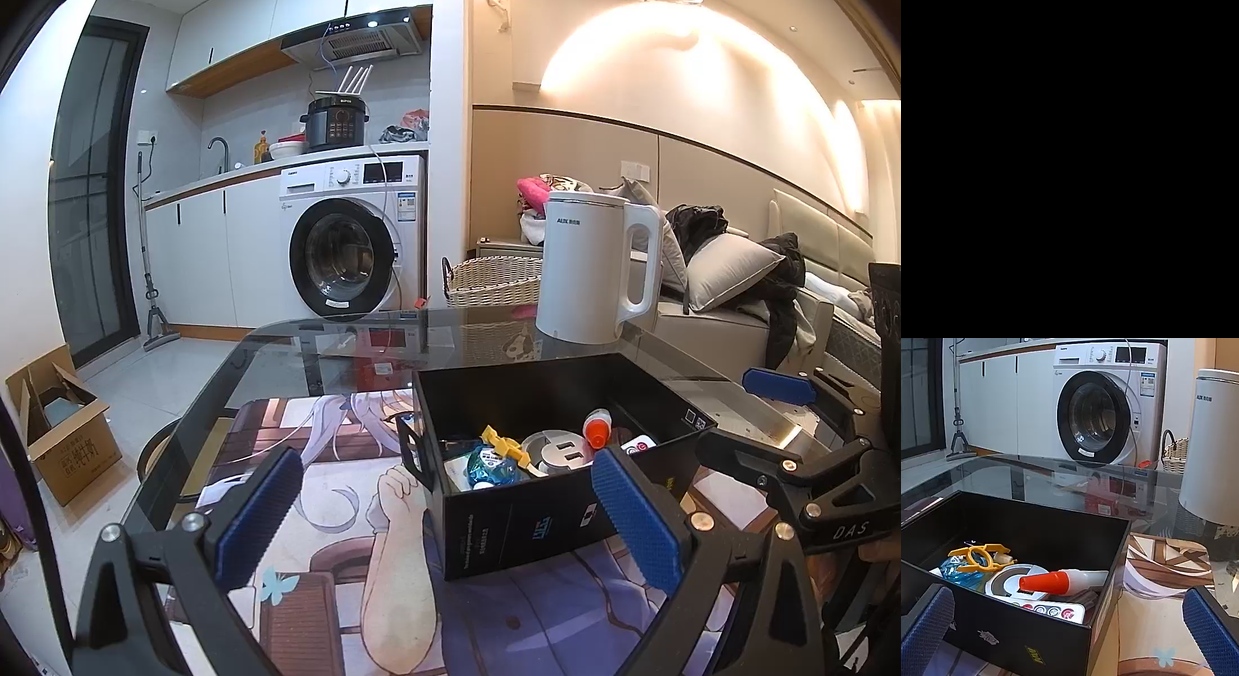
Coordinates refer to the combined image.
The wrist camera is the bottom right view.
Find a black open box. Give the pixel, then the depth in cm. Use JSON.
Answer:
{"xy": [1010, 643], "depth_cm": 14.8}

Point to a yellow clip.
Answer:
(978, 557)

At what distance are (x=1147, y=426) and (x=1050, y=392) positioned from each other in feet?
2.192

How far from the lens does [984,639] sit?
15.8 cm

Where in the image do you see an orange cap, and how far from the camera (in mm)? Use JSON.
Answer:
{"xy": [1056, 582], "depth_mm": 205}

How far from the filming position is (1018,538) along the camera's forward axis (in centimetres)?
26.3

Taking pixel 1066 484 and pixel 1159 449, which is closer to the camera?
pixel 1066 484

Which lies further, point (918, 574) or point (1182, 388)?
point (1182, 388)

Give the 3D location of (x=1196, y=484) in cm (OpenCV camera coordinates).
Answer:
(19.5, -3.4, 40.1)

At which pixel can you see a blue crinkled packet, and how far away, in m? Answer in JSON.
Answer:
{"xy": [958, 575], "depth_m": 0.219}

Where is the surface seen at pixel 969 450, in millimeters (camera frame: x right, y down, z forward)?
(-877, -490, 2300)

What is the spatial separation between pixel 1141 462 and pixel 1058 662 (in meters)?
1.191

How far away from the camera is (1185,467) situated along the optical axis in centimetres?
43.1

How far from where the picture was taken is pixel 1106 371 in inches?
47.28

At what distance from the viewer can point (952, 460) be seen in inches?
86.25

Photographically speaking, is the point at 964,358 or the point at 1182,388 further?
the point at 964,358

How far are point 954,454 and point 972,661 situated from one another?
7.768 ft

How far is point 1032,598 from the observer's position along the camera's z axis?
20.9 cm

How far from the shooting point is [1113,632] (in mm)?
205

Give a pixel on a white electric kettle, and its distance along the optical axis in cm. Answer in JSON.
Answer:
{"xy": [1236, 446], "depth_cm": 33.2}

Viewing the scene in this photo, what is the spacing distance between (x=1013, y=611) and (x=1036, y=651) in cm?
3.2

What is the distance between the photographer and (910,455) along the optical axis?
6.741 feet
